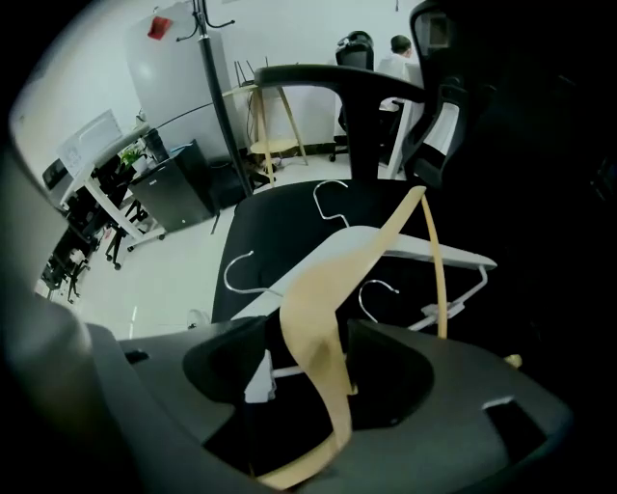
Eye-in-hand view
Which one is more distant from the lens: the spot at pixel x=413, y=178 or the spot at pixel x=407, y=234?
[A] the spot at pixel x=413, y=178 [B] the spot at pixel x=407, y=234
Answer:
[A] the spot at pixel x=413, y=178
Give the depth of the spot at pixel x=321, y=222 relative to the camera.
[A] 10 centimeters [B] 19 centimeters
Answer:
[B] 19 centimeters
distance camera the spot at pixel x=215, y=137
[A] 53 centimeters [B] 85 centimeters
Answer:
[B] 85 centimeters
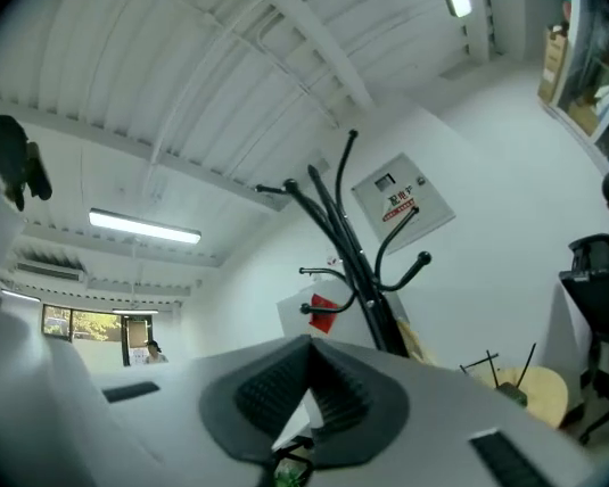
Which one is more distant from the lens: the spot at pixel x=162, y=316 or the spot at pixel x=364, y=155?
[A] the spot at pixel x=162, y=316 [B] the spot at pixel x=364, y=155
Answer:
[A] the spot at pixel x=162, y=316
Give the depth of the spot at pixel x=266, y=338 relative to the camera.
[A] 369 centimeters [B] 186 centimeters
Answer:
[B] 186 centimeters
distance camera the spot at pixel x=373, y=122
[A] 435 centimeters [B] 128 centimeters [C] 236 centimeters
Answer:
[B] 128 centimeters
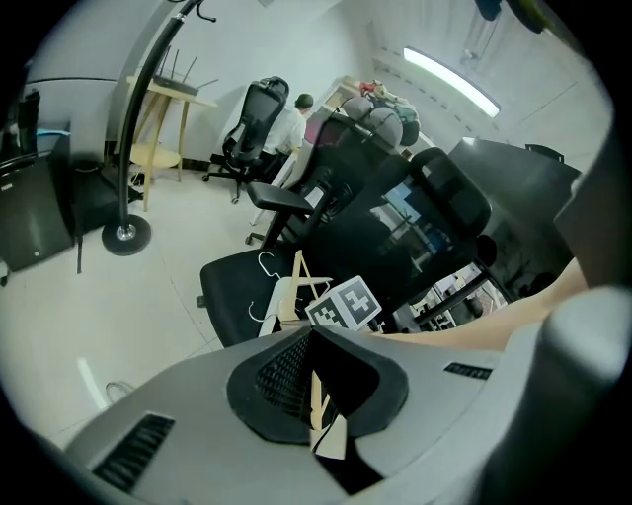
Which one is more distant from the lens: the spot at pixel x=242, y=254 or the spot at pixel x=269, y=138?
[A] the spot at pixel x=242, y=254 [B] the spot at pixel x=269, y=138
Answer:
[B] the spot at pixel x=269, y=138
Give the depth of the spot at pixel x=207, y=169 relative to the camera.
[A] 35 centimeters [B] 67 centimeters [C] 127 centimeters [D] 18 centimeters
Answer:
[C] 127 centimeters
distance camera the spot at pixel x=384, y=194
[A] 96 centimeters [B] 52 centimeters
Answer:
[B] 52 centimeters
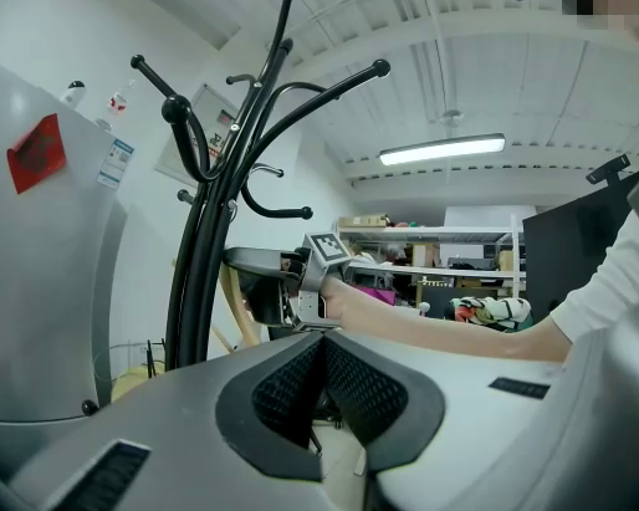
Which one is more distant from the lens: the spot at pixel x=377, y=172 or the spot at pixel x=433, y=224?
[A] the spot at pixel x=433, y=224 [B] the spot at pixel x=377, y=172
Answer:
[A] the spot at pixel x=433, y=224
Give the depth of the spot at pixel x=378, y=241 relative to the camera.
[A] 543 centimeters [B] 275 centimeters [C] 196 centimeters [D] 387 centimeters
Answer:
[B] 275 centimeters
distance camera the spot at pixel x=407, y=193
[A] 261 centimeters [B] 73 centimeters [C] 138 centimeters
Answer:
[A] 261 centimeters
